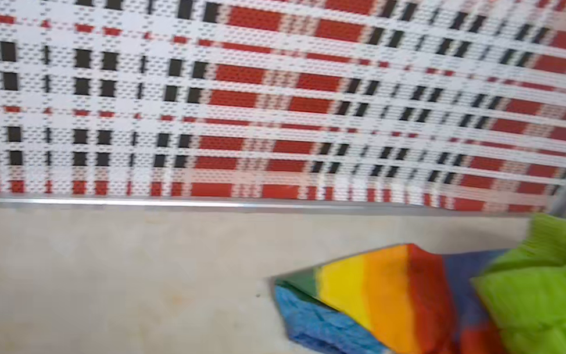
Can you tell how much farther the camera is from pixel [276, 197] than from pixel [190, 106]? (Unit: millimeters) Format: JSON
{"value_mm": 159}
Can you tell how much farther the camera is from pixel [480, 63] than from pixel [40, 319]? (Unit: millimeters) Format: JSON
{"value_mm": 307}
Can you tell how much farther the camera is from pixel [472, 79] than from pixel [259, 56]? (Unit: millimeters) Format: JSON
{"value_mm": 155}
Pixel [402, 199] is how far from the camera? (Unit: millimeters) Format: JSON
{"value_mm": 758}
